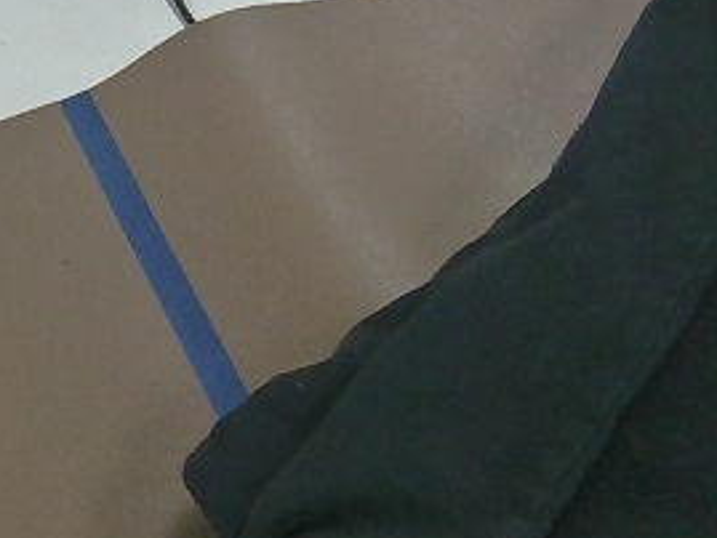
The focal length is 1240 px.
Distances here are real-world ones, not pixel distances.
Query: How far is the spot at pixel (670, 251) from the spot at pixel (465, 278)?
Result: 1.9 in
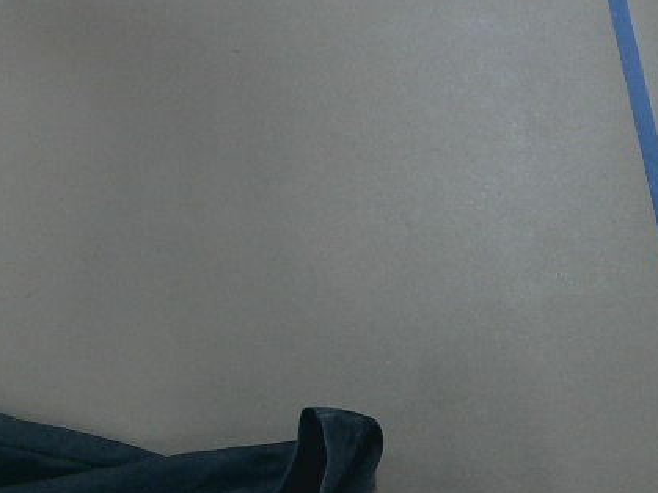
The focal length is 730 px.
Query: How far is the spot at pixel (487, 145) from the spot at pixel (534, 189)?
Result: 1.4 in
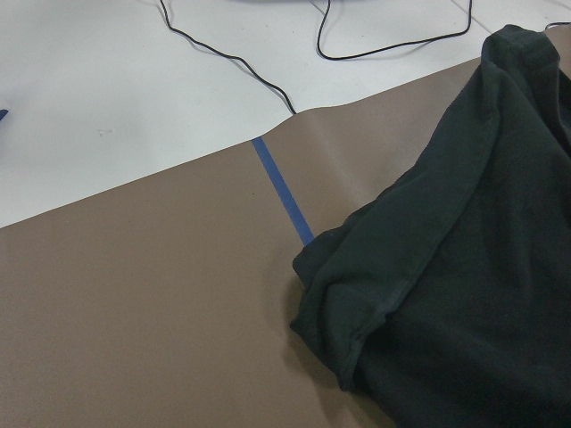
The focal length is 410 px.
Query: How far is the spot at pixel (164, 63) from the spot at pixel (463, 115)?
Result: 18.6 in
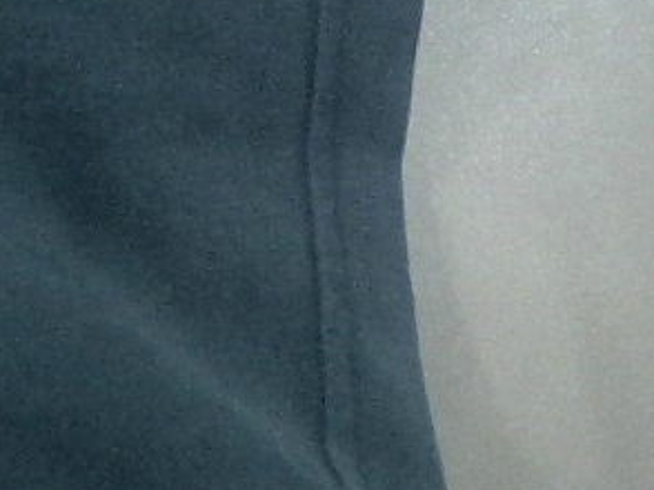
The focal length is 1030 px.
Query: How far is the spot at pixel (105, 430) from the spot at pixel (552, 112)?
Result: 4.6 in
